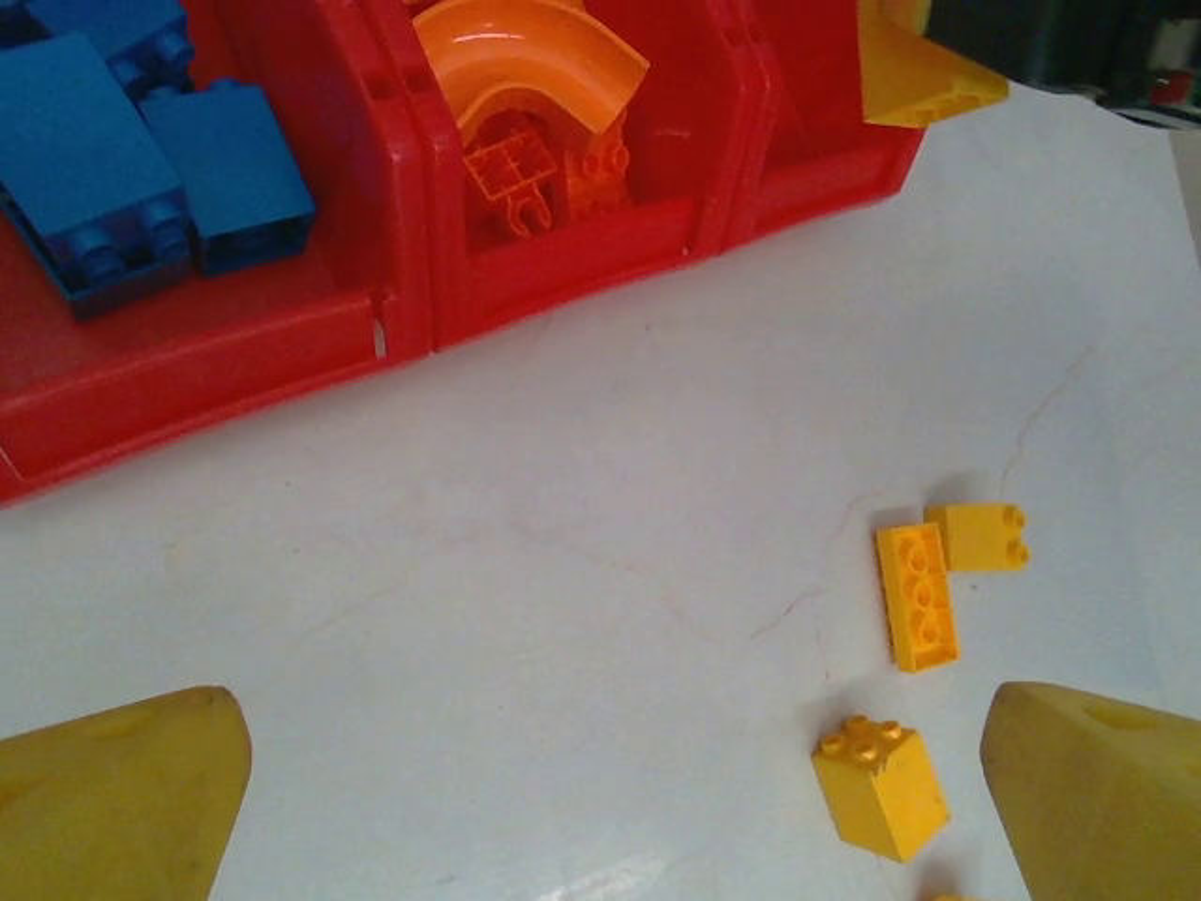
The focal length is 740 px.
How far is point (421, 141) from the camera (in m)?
0.178
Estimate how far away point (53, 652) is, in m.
0.189
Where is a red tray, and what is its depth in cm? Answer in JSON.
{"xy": [747, 139], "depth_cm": 24.9}
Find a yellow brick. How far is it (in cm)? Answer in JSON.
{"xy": [873, 768], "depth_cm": 27.6}
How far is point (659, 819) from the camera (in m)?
0.263
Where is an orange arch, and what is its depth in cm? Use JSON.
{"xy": [539, 57], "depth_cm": 23.2}
